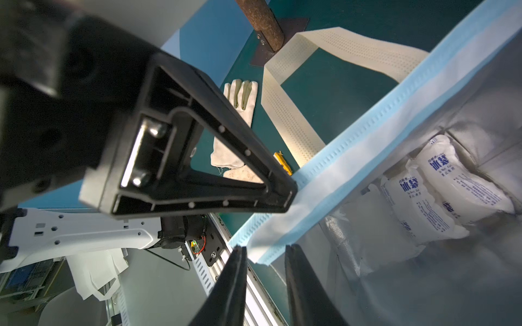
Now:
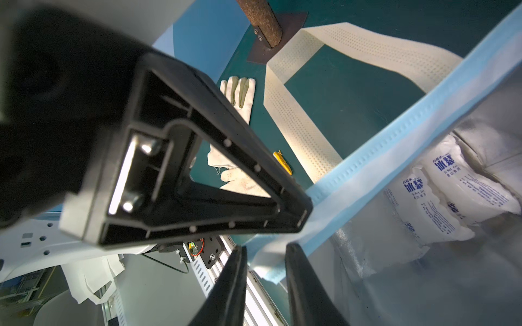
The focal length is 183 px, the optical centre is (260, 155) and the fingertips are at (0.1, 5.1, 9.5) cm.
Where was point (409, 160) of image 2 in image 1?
[388, 150]
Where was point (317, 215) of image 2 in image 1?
[303, 199]
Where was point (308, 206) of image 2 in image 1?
[294, 188]
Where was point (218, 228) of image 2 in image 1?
[213, 206]
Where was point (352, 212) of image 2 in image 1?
[336, 199]
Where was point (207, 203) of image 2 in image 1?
[204, 185]
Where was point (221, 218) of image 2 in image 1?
[216, 196]
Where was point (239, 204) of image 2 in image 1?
[233, 187]
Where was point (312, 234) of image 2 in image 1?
[300, 217]
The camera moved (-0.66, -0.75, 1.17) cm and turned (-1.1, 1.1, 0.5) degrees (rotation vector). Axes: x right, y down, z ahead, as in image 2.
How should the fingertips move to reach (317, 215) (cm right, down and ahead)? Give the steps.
Match in image 1: (303, 199)
Lens distortion: small
Corrected for the turn = (303, 199) rotated by (1.1, -1.1, -0.5) degrees = (299, 195)
Shift in y = 195 − 215 = -20 px
Pixels from centre = 195 − 155 = 40 px
Depth = (focal length × move down − pixels from centre × move ahead) ÷ shift = (183 × (-0.75) − 40 × 1.17) ÷ (-20) = (-137.25 − 46.8) ÷ (-20) = -184.05 ÷ (-20) = 9.2 cm
Right of the camera ≈ 2.9 cm
Down from the camera ≈ 2.8 cm
Offset = (right, down, depth) − fingertips = (2.9, 2.8, 9.2) − (0.1, 5.1, 9.5) = (2.8, -2.3, -0.3) cm
Between the fingers? no
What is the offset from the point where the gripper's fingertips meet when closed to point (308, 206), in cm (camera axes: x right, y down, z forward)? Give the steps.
Match in image 1: (294, 188)
Lens distortion: small
Corrected for the turn = (294, 188) rotated by (1.1, -1.1, -0.5) degrees = (291, 184)
Shift in y = 184 − 206 = -22 px
Pixels from centre = 184 − 155 = 29 px
Depth = (focal length × move down − pixels from centre × move ahead) ÷ shift = (183 × (-0.75) − 29 × 1.17) ÷ (-22) = (-137.25 − 33.93) ÷ (-22) = -171.18 ÷ (-22) = 7.8 cm
Right of the camera = (x − centre x) × depth ÷ focal length = (308 − 260) × 7.8 ÷ 183 = 2.0 cm
Down from the camera = (y − centre y) × depth ÷ focal length = (206 − 155) × 7.8 ÷ 183 = 2.2 cm
Offset = (right, down, depth) − fingertips = (2.0, 2.2, 7.8) − (0.1, 5.1, 9.5) = (1.9, -2.9, -1.7) cm
Between the fingers? no
